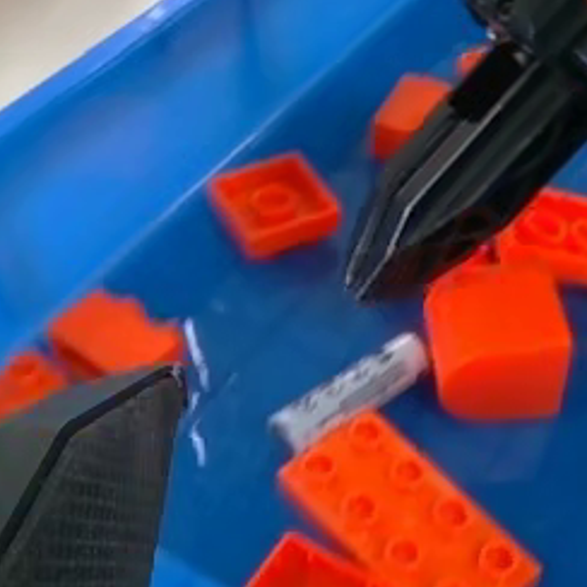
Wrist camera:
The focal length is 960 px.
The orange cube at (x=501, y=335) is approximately 0.04 meters in width.
